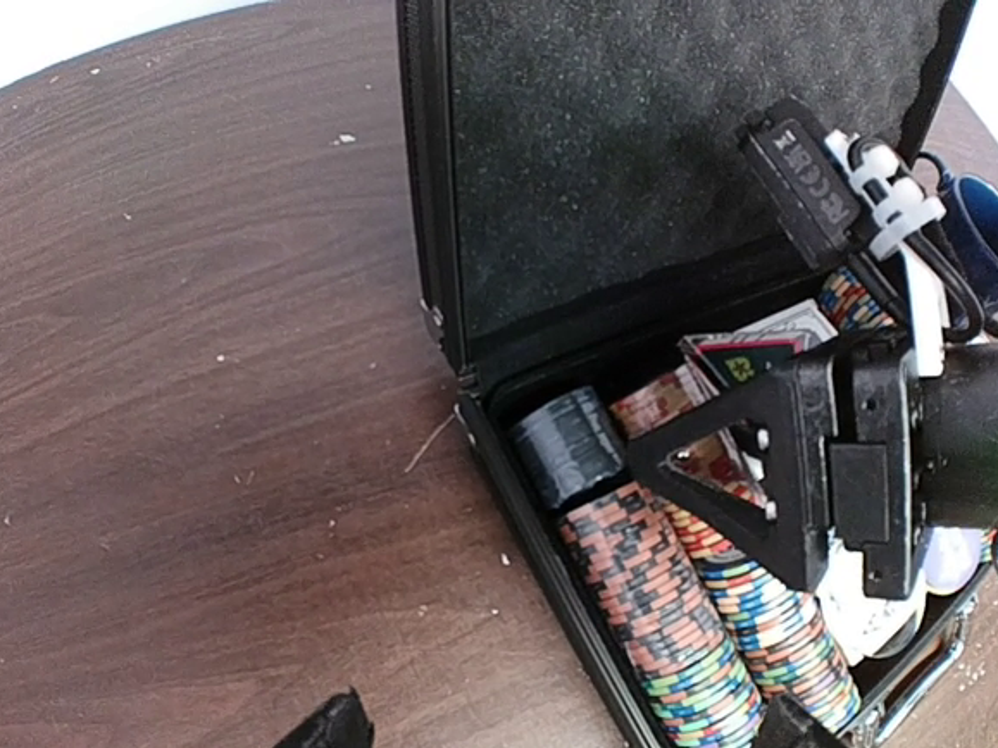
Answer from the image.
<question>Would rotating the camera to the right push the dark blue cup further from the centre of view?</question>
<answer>No</answer>
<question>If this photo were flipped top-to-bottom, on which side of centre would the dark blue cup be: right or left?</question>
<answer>Right</answer>
